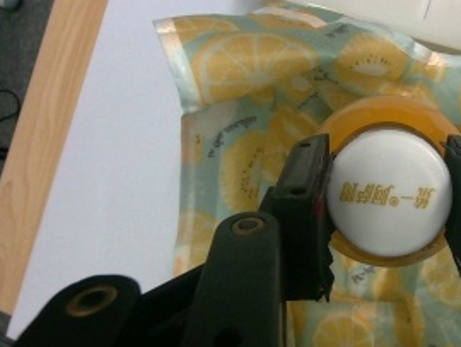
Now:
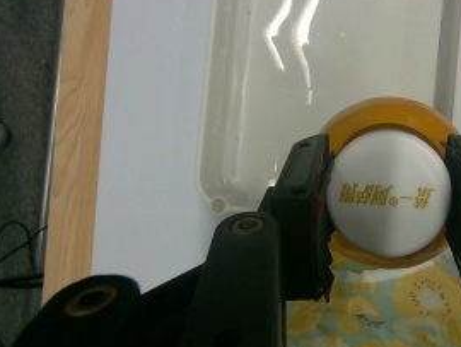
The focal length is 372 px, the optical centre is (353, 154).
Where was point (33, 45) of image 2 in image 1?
out of view
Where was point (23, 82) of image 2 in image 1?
out of view
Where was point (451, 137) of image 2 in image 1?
on the gripper
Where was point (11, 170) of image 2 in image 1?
[15, 36]
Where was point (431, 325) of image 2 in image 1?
out of view
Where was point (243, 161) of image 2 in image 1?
out of view
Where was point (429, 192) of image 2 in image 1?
moved
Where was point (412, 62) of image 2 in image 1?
out of view
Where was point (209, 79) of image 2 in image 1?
out of view
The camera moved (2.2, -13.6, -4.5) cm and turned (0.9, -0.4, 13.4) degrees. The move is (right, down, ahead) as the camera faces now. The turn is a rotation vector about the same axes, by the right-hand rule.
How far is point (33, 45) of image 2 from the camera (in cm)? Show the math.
Same point in image 1: out of view, so can't triangulate
Depth by eye ≈ 111.7 cm
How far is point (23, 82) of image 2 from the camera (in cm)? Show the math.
Same point in image 1: out of view, so can't triangulate
Depth by eye ≈ 112.2 cm
